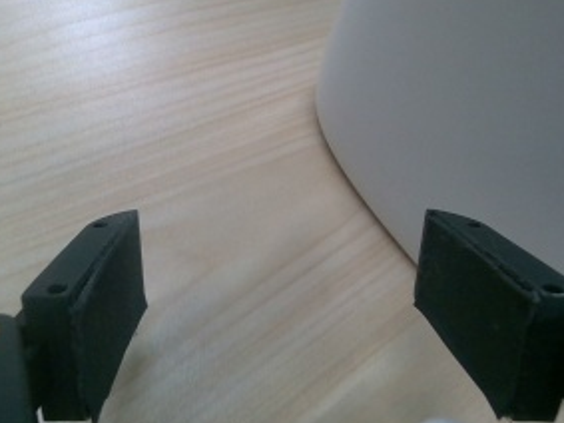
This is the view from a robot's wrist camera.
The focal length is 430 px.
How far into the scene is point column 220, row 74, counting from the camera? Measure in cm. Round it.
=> About 19 centimetres from the camera.
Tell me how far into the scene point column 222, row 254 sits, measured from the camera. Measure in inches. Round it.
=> Depth: 6 inches.
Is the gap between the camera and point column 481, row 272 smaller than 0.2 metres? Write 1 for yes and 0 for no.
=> 1
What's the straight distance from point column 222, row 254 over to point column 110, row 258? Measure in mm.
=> About 65 millimetres.
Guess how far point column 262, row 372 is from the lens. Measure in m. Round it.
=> Maybe 0.12 metres.
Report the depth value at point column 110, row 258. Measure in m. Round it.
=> Maybe 0.08 metres.
